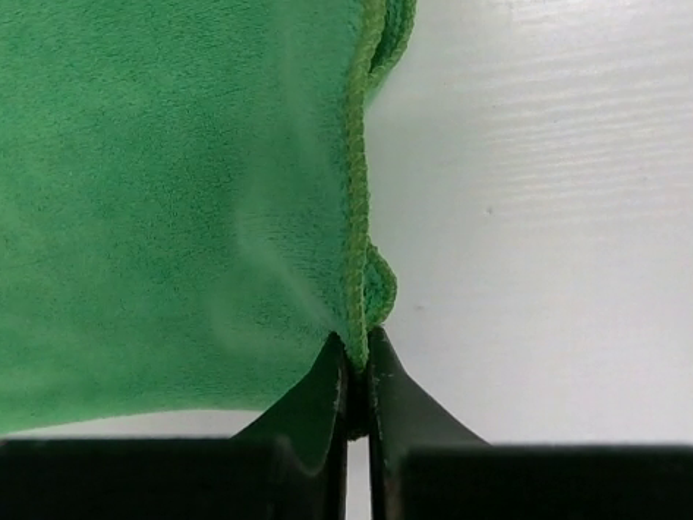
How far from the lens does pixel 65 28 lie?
16.2 centimetres

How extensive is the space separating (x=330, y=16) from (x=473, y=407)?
0.489ft

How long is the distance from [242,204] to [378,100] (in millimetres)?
53

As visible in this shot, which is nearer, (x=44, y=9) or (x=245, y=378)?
(x=44, y=9)

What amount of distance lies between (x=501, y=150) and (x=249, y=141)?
76mm

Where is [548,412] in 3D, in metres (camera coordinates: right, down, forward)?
(0.078, 0.059, 0.216)

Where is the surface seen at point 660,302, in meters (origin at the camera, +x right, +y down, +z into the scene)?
(0.107, 0.014, 0.190)

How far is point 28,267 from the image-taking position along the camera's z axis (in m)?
0.201

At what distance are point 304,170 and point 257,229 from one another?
0.026m

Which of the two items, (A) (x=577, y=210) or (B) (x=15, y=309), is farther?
(B) (x=15, y=309)

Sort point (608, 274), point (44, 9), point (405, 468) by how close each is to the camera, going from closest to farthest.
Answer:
point (405, 468) < point (44, 9) < point (608, 274)

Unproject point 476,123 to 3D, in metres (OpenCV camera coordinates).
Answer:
(0.039, -0.041, 0.169)

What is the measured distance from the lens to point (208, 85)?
167 millimetres

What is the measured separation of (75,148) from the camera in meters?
0.179

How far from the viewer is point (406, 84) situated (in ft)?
0.542

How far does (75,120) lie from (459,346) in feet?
0.480

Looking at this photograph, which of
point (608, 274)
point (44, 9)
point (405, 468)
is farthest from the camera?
point (608, 274)

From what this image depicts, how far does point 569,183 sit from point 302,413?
12.2cm

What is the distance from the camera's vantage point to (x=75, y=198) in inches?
7.34

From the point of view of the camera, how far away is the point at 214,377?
0.211 m

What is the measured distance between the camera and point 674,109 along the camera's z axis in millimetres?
161

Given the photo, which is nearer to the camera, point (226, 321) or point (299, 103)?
point (299, 103)

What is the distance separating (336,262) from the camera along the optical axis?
0.172 m
